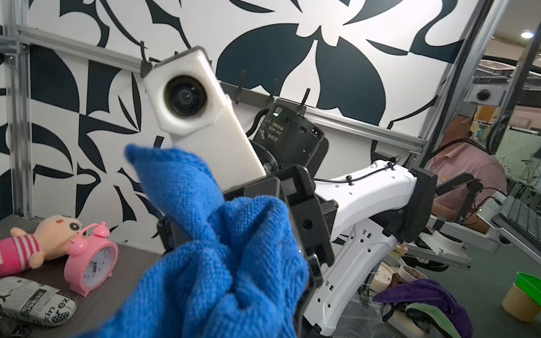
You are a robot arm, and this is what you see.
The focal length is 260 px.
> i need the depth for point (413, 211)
Looks like 0.417 meters.
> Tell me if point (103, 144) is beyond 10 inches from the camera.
yep
